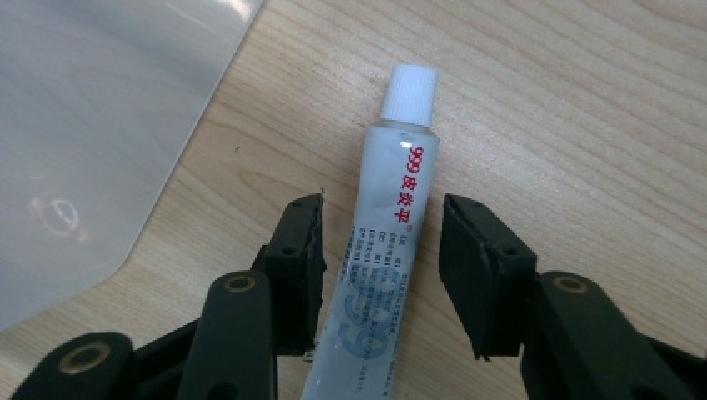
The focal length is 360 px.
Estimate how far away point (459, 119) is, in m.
0.12
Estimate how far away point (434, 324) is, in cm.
12.6
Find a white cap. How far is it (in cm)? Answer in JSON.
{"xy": [409, 102], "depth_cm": 10.7}
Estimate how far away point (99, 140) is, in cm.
12.4
